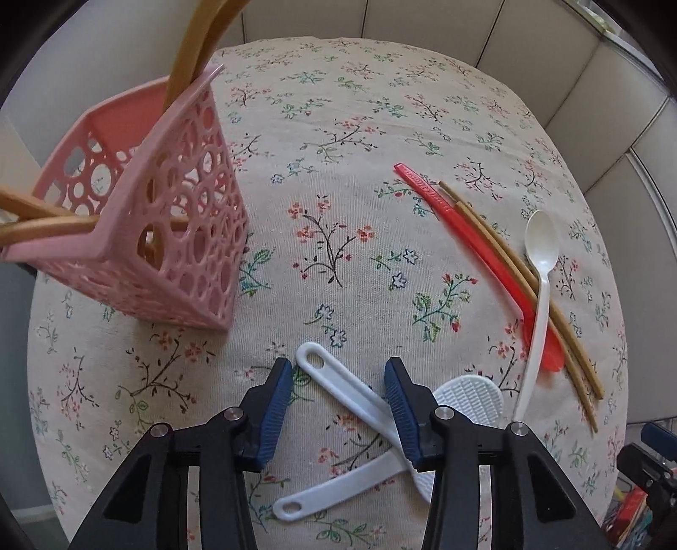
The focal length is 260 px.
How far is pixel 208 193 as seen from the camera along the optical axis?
0.280 ft

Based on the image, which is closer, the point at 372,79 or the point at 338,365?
the point at 338,365

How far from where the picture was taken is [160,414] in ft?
0.352

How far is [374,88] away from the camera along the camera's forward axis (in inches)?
8.79

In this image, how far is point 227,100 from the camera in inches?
7.80

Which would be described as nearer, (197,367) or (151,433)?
(151,433)

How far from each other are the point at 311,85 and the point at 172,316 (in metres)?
0.269

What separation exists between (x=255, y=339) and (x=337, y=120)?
0.195 metres

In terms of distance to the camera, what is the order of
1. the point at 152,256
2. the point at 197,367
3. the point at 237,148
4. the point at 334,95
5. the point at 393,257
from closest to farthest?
the point at 152,256 → the point at 197,367 → the point at 393,257 → the point at 237,148 → the point at 334,95

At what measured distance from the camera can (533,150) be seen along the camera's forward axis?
0.744 feet

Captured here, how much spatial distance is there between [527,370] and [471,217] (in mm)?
109

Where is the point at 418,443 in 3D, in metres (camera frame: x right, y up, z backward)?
(0.024, -0.045, -0.069)

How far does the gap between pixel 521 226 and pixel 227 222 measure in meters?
0.212

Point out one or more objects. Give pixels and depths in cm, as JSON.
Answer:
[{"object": "pink perforated utensil basket", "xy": [169, 220], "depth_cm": 6.1}, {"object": "red spoon", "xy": [466, 237], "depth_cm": 15.6}, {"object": "floral tablecloth", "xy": [330, 140], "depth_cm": 18.3}, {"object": "white spoon", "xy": [540, 262], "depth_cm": 15.2}]

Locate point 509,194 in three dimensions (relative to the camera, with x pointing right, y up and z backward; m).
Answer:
(0.150, 0.091, -0.182)

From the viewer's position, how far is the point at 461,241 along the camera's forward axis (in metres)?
0.159

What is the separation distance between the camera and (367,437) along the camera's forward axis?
0.384ft

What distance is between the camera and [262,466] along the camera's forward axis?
2.55 inches
